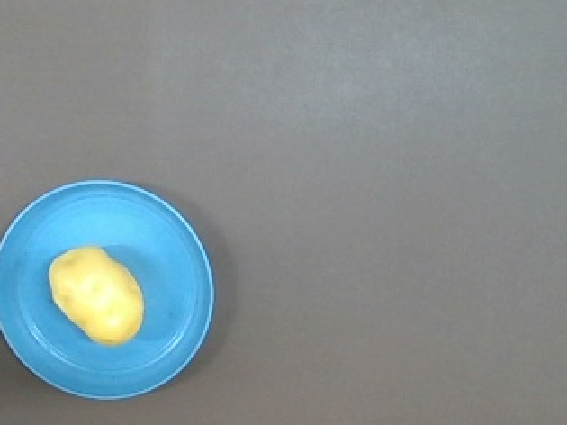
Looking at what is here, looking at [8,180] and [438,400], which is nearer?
[8,180]

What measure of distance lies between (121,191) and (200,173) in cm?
7.1

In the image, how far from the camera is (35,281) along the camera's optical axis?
1.982 feet

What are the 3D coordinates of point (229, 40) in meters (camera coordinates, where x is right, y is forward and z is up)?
(-0.047, 0.606, 0.144)

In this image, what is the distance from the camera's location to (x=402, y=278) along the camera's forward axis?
633 mm

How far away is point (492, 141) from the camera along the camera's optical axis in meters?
0.626

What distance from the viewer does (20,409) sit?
24.54 inches

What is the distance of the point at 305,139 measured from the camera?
0.617 meters

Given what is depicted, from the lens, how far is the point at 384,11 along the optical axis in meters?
0.611

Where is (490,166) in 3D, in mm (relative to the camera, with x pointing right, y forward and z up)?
(176, 628, 37)

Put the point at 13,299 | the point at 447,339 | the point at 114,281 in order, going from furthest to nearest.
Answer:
the point at 447,339 → the point at 13,299 → the point at 114,281

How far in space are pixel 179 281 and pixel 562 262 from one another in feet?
1.113

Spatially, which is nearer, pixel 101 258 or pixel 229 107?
pixel 101 258

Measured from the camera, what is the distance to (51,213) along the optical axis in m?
0.599

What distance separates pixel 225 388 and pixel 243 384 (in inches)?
0.67

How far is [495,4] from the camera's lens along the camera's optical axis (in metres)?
0.616

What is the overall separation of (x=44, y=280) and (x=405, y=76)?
0.361 metres

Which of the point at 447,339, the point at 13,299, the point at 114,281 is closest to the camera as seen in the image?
the point at 114,281

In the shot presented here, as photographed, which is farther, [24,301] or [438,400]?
[438,400]

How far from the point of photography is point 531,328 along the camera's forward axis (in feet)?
2.111

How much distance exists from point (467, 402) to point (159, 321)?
0.293 m

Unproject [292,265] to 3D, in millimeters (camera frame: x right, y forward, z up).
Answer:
(7, 626, -48)

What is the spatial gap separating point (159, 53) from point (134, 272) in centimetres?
19.1
